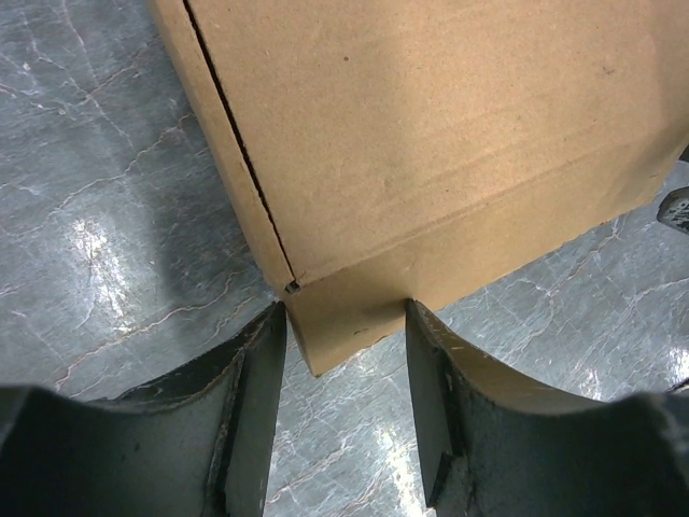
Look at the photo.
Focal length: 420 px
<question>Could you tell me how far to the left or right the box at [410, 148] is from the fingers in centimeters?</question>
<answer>right by 1.9</answer>
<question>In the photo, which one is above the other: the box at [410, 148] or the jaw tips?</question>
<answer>the box at [410, 148]</answer>
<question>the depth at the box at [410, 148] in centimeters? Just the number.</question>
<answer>11.8</answer>
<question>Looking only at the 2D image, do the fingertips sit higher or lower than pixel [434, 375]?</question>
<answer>higher</answer>
